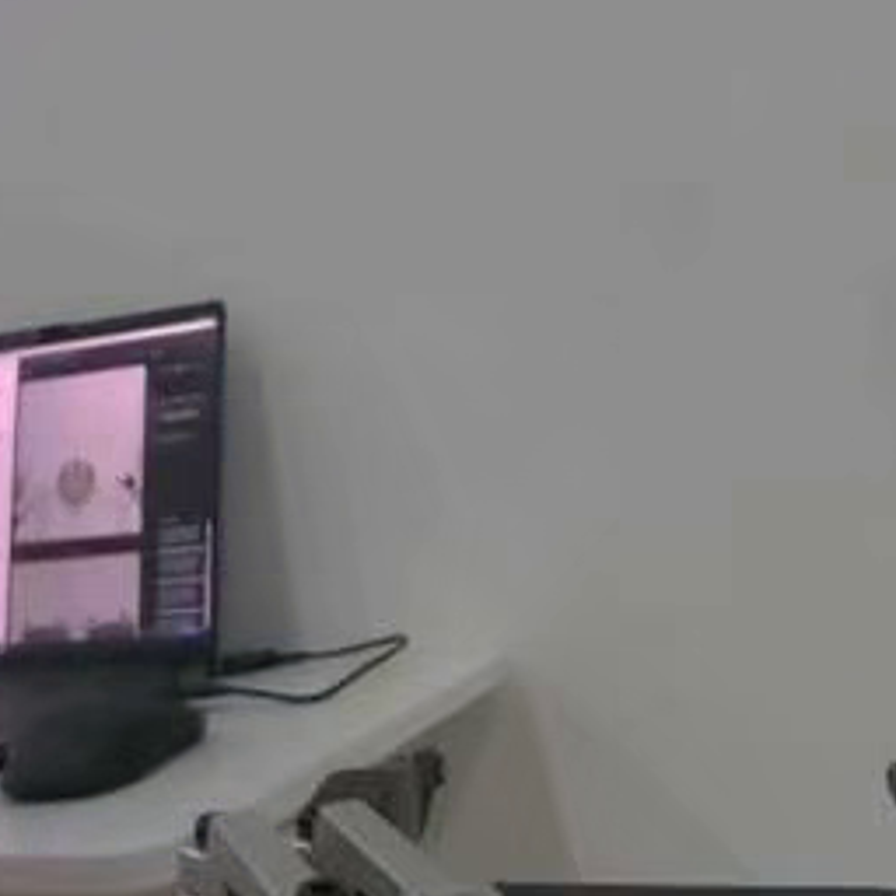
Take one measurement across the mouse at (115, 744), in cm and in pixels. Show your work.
Real size ≈ 9.4 cm
Edges: (8, 760), (206, 732)
Apparent size = √((206 − 8)² + (760 − 732)²) = 200 px
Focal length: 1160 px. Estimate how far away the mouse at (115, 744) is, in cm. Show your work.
Depth = focal length × real size ÷ apparent size = 1160 × 9.4 ÷ 200 = 54.5 cm
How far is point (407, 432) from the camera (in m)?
0.771
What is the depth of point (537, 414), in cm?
74.2
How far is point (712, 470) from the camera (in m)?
0.708
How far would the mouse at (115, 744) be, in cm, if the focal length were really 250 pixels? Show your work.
Depth = focal length × real size ÷ apparent size = 250 × 9.4 ÷ 200 = 11.8 cm
